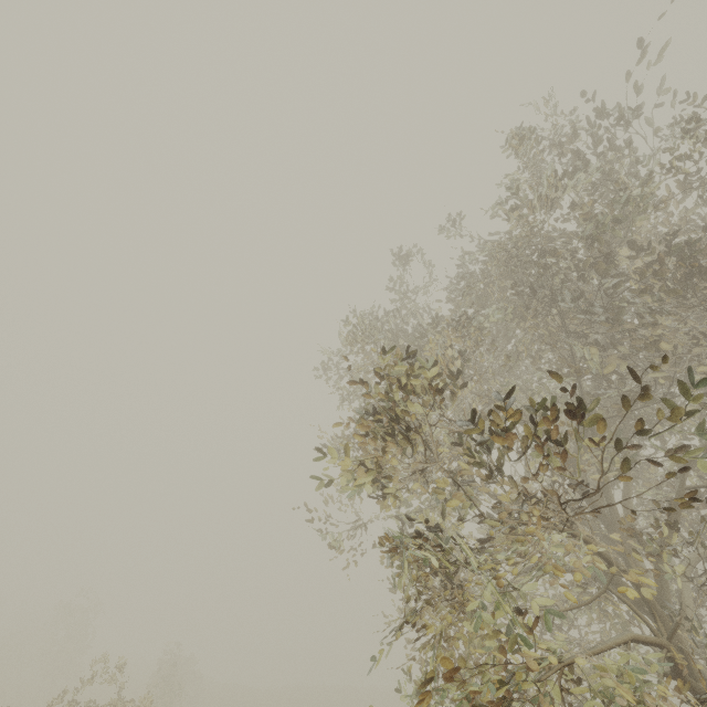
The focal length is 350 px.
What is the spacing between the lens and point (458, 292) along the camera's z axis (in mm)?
8539

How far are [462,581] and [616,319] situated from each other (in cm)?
438

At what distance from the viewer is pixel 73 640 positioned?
93.8 ft

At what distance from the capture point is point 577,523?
2979 millimetres

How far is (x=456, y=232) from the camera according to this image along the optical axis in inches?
318

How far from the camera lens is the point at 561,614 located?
8.82 feet

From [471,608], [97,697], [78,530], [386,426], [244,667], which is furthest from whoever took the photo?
[78,530]

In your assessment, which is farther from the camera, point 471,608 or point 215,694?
point 215,694

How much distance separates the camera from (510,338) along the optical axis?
8.02 m

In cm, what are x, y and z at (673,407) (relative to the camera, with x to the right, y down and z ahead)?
(240, 40, 265)

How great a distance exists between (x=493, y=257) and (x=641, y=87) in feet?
10.5

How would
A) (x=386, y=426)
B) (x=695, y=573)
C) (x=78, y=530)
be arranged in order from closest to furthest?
(x=386, y=426), (x=695, y=573), (x=78, y=530)

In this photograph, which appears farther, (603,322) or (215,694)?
(215,694)

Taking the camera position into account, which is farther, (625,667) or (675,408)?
(625,667)
